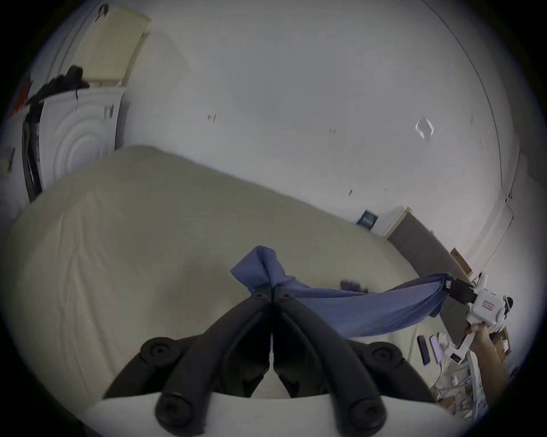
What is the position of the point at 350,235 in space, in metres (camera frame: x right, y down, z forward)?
(0.449, 0.093, 0.877)

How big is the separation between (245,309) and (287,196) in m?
0.891

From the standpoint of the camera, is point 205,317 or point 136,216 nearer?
point 205,317

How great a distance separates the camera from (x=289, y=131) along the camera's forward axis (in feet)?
2.610

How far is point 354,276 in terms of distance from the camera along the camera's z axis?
1.810 feet

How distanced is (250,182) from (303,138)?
0.389 m

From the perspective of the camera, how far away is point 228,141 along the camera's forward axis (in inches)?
31.76

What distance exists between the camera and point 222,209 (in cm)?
54.8

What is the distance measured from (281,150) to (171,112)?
695 mm

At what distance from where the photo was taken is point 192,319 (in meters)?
0.230

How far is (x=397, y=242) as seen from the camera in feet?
3.479

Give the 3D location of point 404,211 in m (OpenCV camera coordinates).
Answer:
(1.111, -0.063, 1.078)

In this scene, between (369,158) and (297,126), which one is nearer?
(297,126)

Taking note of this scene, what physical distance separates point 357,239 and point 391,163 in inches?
24.31

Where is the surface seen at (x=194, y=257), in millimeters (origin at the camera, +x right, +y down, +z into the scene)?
(-185, 90, 342)

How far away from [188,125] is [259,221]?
0.701m

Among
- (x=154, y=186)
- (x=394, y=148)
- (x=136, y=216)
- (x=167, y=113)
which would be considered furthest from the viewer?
(x=394, y=148)

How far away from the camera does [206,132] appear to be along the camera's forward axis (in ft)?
2.505

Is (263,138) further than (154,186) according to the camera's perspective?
Yes

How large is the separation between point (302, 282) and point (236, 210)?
0.342 metres

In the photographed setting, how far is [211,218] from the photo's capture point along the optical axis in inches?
18.92

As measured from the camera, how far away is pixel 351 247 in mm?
743

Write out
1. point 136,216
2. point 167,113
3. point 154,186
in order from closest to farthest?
1. point 136,216
2. point 154,186
3. point 167,113
